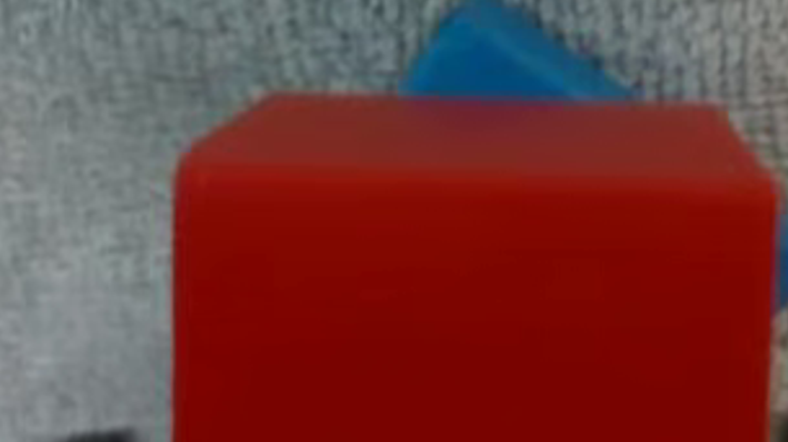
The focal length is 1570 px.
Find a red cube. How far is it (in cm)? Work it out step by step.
Position in the image: (474, 326)
Endpoints: (174, 392), (766, 392)
Span in the image = 766 - 174 = 592 px
True span ≈ 3.8 cm
Distance from the camera = focal length × true span / span in the image = 1570 × 3.8 / 592 = 10.1 cm
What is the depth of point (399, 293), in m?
0.102
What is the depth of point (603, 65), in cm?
17.8
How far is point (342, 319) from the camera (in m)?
0.102
